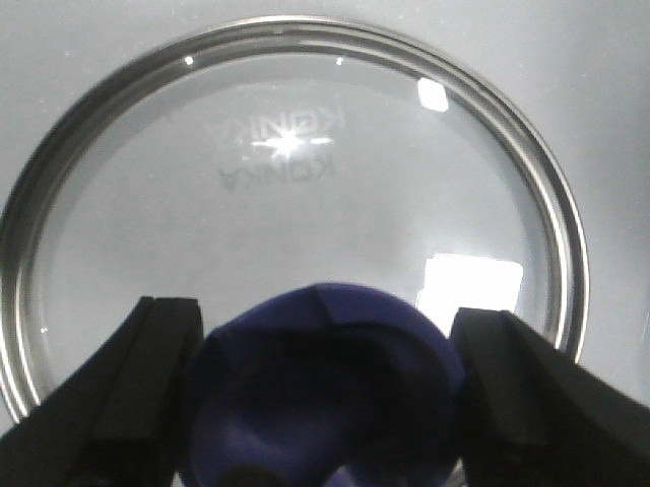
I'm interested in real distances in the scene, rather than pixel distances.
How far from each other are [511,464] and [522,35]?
0.398 ft

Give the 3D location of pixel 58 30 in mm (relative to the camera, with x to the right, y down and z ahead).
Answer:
(-74, -52, 138)

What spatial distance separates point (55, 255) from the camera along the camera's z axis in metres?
0.15

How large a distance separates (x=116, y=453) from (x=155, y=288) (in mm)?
88

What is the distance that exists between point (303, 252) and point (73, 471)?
0.318 ft

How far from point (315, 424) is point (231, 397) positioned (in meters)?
0.02

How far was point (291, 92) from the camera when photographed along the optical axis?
0.15m

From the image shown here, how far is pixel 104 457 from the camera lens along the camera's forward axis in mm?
72

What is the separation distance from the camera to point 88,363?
84 mm

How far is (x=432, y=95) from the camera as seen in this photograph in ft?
0.50

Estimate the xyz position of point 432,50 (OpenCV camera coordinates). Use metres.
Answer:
(0.031, -0.050, 0.146)

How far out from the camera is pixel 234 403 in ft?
0.32

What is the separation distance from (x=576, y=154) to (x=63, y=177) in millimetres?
156

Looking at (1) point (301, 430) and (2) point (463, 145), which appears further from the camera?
(2) point (463, 145)

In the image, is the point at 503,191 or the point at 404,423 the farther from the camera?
the point at 503,191

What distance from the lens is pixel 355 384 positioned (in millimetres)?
103

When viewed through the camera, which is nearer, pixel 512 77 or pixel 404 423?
pixel 404 423

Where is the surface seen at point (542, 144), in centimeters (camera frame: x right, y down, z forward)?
(6.7, -2.4, 15.6)

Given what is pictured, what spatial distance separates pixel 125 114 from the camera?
144 millimetres

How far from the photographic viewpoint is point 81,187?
5.80 inches
